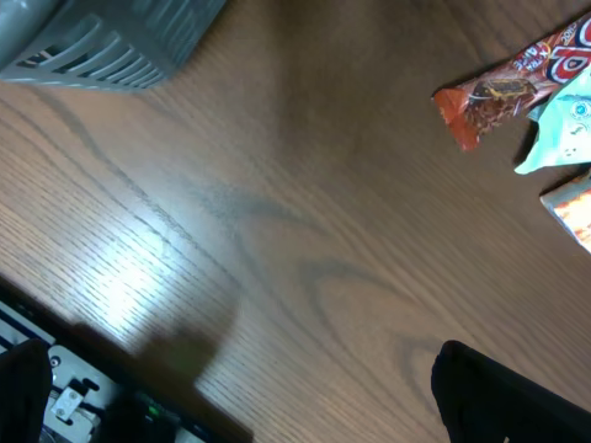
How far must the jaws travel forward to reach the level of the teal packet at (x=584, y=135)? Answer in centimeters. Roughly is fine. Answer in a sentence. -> Depth-wise, along the approach, the teal packet at (x=584, y=135) lies in front of the fingers by 21 centimeters.
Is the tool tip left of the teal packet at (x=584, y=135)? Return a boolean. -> true
